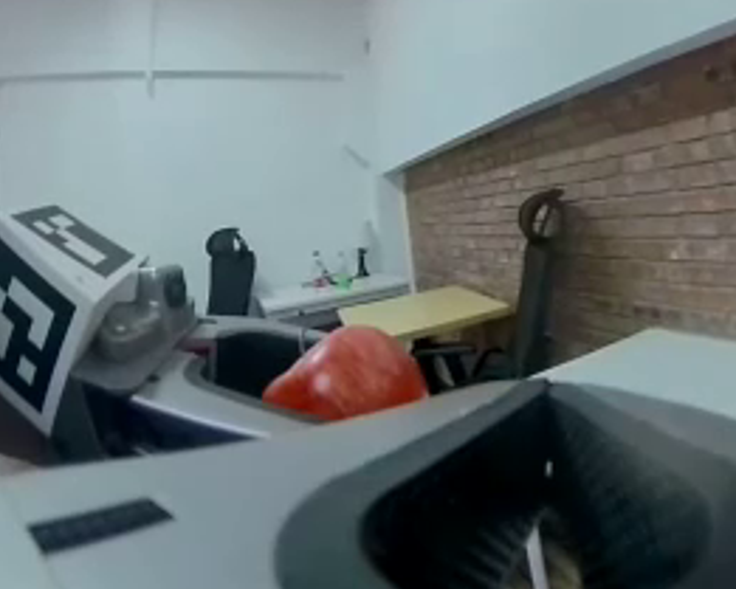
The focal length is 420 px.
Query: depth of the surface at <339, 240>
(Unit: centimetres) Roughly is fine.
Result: 273 cm.
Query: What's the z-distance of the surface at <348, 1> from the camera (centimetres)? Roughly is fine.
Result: 264 cm.
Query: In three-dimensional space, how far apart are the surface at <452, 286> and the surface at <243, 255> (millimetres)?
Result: 1078 mm.
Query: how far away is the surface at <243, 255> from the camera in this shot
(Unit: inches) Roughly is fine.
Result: 94 in.
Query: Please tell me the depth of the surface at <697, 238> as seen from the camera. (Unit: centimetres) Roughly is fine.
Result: 75 cm.
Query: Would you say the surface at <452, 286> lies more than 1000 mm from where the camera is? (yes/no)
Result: Yes.
